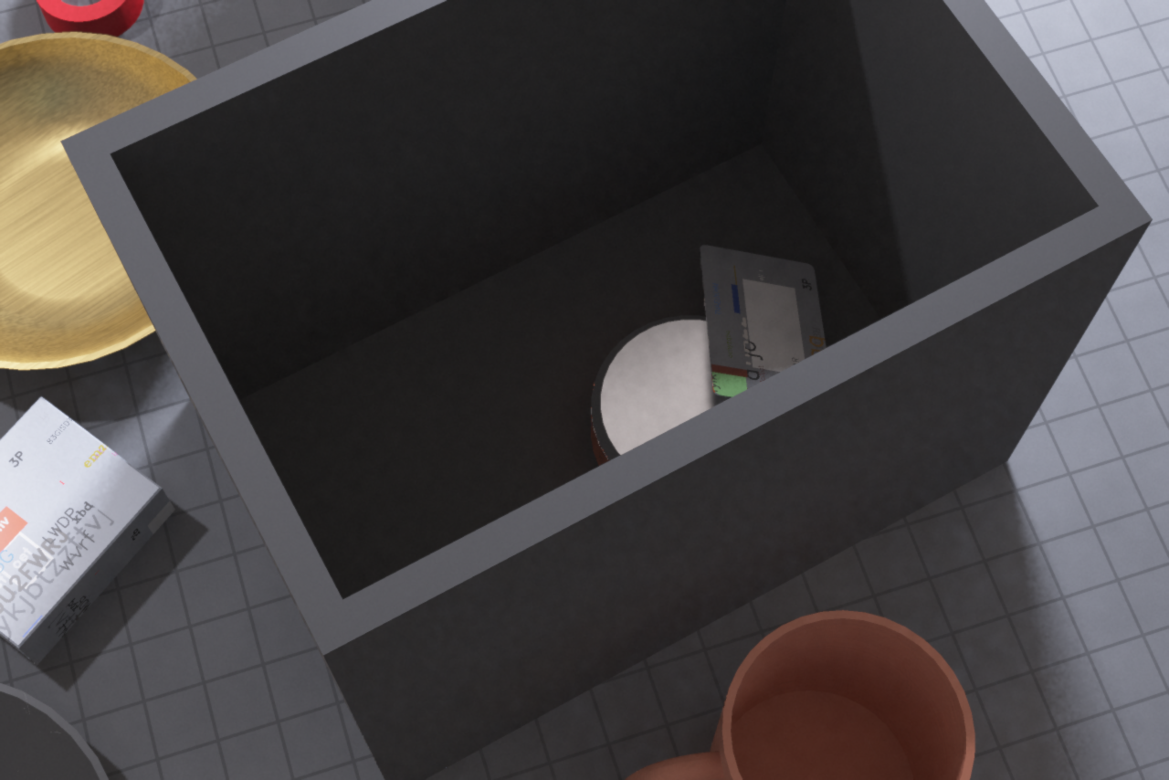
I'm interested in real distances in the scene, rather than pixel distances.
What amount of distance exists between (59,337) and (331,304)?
13.0 centimetres

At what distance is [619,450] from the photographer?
0.760 m

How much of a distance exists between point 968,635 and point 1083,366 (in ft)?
0.452

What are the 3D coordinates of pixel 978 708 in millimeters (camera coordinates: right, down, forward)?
(163, 131, 756)

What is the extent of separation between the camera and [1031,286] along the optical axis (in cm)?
59.0

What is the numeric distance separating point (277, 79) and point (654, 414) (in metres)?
0.230

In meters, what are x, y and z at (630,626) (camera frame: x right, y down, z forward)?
(0.018, 0.091, 0.702)

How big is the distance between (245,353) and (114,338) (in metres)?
0.068

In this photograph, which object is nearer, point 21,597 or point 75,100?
point 21,597

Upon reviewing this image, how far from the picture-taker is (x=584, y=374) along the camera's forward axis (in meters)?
0.811

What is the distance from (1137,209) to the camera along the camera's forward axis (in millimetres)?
598

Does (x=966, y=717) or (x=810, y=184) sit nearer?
(x=966, y=717)

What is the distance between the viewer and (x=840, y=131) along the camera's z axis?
765 millimetres

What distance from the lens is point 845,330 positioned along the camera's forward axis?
2.691 feet

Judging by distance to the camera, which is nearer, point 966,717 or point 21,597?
point 966,717

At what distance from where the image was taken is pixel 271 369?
79.7cm

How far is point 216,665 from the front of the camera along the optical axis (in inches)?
30.00
